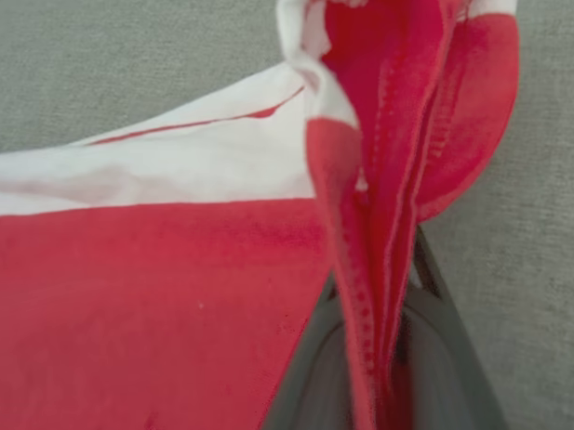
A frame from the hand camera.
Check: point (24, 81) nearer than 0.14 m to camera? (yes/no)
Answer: No
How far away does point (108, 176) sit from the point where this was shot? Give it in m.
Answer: Looks like 0.159 m.
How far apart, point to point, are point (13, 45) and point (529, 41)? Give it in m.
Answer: roughly 0.274 m
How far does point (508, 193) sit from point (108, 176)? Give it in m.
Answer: Roughly 0.125 m.
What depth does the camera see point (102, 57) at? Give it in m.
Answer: Roughly 0.232 m.
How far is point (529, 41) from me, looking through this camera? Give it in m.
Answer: It's about 0.133 m away.
